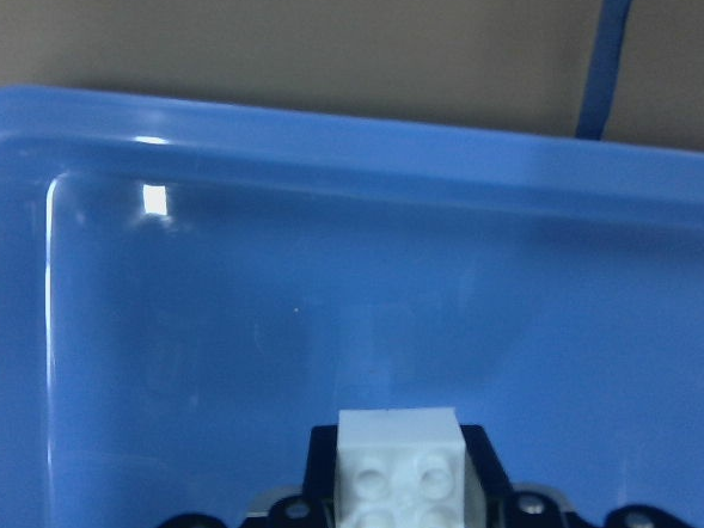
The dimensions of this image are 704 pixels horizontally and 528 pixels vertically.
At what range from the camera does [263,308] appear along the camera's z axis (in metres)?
0.19

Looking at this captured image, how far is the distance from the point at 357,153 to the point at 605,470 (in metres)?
0.15

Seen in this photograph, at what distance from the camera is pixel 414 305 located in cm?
19.4

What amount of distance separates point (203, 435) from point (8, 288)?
0.271ft

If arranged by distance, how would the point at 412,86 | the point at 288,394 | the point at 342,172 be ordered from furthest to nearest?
the point at 288,394, the point at 412,86, the point at 342,172

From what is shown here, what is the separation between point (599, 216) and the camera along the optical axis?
0.610 feet

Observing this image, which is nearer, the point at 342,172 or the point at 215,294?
the point at 342,172

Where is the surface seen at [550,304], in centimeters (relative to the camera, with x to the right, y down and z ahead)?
(7.0, 1.4, 19.5)

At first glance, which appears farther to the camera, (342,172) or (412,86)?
(412,86)

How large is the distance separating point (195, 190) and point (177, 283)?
33mm

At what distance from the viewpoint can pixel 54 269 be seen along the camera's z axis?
0.19m

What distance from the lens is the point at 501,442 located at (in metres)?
0.21

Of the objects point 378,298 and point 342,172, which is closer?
point 342,172

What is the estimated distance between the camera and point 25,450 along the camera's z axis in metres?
0.20

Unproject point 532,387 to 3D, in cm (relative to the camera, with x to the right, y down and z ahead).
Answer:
(6.6, 4.5, 20.2)

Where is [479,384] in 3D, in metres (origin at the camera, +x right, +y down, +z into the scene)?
(0.046, 0.044, 0.201)

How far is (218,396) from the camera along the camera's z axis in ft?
0.66

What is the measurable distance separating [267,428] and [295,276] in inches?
2.30

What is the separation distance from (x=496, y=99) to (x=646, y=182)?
0.174 ft

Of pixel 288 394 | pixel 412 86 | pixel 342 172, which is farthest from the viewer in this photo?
pixel 288 394

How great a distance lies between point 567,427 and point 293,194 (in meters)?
0.13

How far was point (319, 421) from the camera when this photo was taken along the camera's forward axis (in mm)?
203

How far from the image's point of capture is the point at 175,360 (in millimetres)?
197
